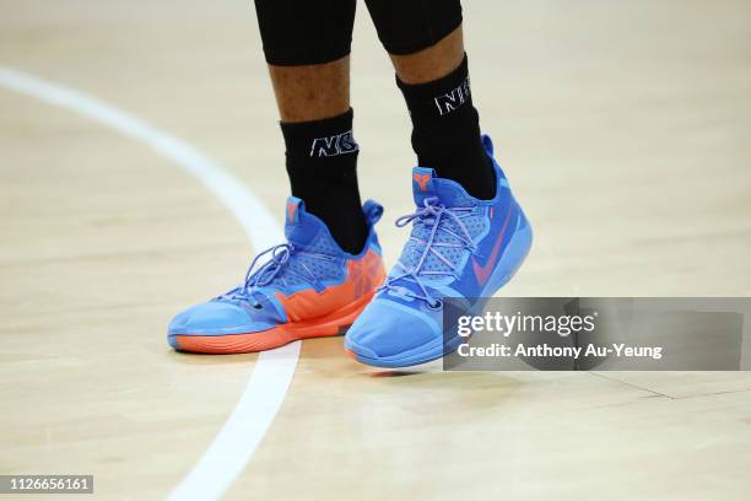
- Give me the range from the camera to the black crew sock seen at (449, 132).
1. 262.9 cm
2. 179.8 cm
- 1
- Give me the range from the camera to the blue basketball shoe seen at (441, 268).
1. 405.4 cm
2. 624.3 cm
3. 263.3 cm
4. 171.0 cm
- 3
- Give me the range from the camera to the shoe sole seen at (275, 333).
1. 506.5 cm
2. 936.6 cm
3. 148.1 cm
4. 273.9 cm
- 4
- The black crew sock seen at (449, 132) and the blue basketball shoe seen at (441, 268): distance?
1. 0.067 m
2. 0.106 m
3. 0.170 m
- 3
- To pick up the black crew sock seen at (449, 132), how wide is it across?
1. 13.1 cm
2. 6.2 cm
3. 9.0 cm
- 3
